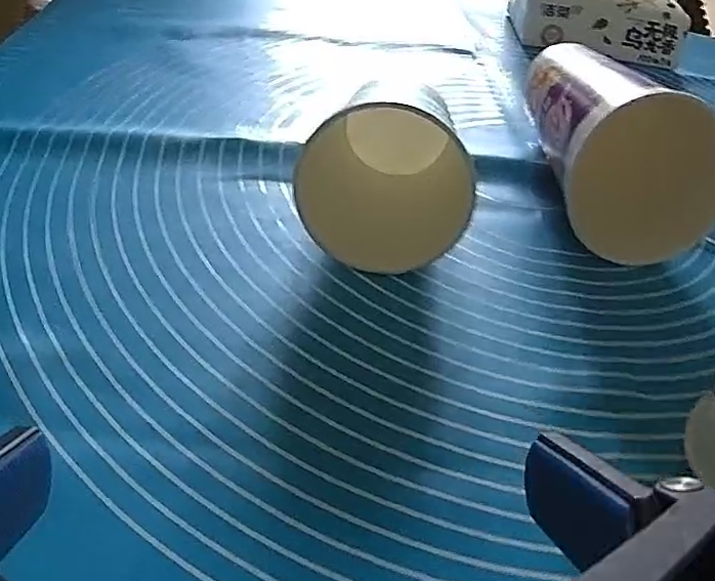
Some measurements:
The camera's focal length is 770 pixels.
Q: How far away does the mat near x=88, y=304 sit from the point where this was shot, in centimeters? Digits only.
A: 26.8
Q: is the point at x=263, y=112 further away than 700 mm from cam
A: No.
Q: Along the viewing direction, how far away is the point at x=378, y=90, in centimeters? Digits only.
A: 30.5
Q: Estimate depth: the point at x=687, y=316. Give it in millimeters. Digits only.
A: 304
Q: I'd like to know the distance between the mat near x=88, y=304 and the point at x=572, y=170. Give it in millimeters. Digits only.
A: 198
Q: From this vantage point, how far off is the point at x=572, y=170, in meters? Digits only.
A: 0.304
